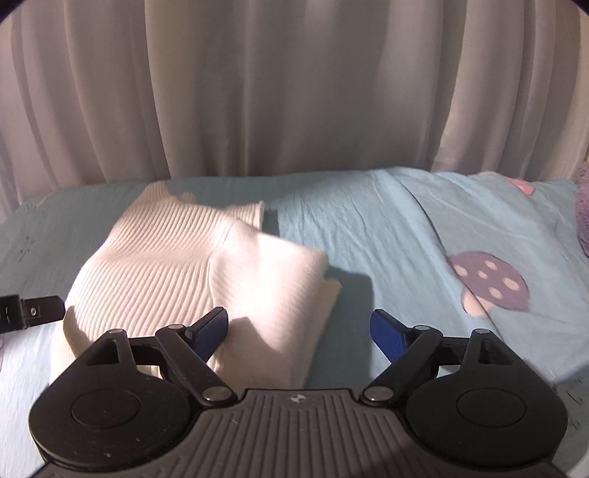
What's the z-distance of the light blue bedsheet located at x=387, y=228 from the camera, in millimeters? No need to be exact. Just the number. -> 297
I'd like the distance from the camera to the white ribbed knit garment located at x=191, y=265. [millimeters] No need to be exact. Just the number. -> 204
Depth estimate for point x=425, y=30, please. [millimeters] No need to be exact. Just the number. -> 281
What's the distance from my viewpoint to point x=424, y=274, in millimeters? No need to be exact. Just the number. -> 241
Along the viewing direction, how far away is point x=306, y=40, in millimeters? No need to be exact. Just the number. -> 322
